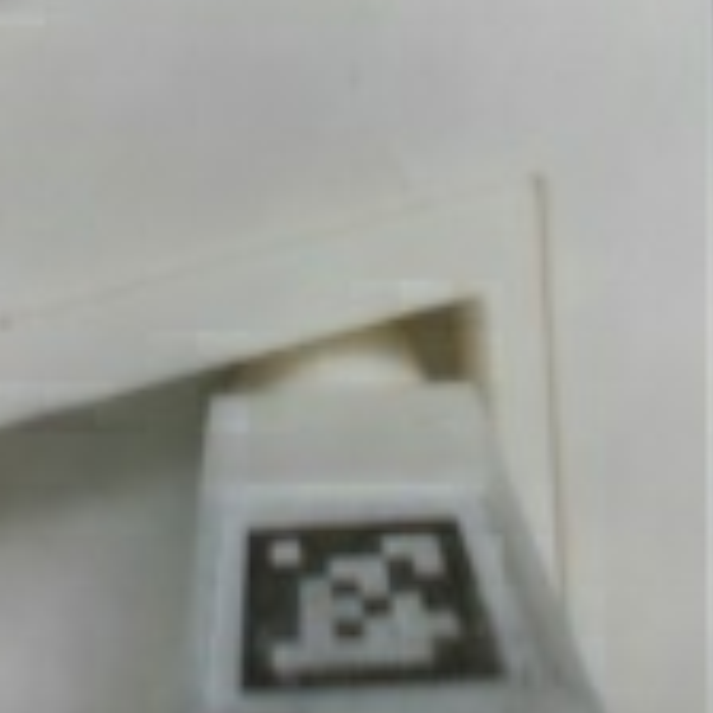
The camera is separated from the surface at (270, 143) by 0.11 metres.
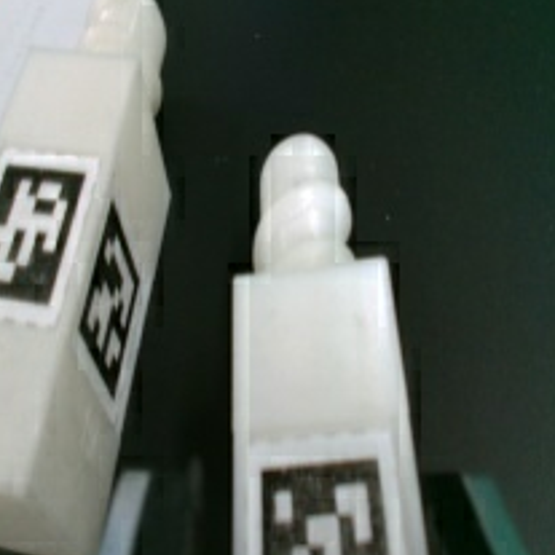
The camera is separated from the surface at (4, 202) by 0.09 metres.
